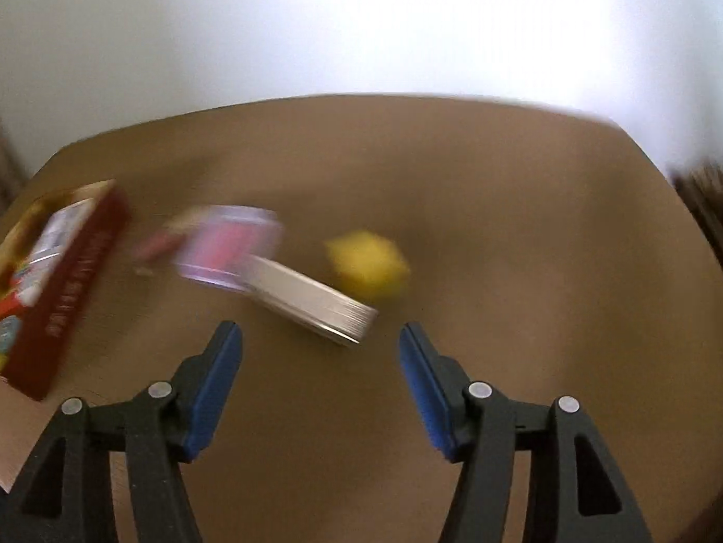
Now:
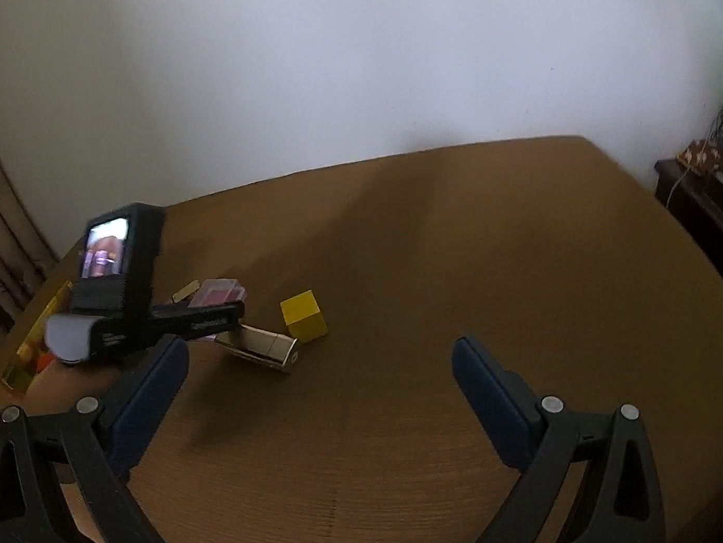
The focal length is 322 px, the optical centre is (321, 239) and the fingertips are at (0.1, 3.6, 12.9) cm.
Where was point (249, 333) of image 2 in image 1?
[291, 281]
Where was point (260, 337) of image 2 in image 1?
[308, 290]
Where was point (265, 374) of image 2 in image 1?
[321, 335]
